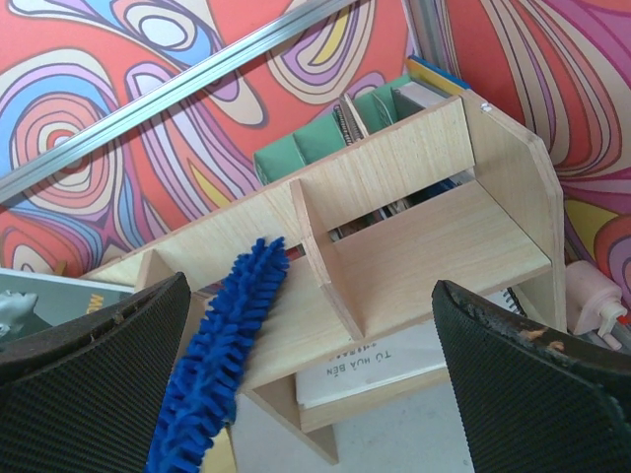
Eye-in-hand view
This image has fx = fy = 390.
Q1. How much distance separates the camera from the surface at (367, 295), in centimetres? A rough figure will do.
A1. 40

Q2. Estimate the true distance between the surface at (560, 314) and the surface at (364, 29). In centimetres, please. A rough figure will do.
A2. 51

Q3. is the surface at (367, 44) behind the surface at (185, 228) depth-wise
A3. Yes.

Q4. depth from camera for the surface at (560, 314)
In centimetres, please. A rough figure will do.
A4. 39

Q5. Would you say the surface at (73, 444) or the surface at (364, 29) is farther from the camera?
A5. surface at (364, 29)

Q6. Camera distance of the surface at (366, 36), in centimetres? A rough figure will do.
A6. 64

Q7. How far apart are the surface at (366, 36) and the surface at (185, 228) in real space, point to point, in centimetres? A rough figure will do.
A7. 45

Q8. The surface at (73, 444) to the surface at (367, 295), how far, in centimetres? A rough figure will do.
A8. 34

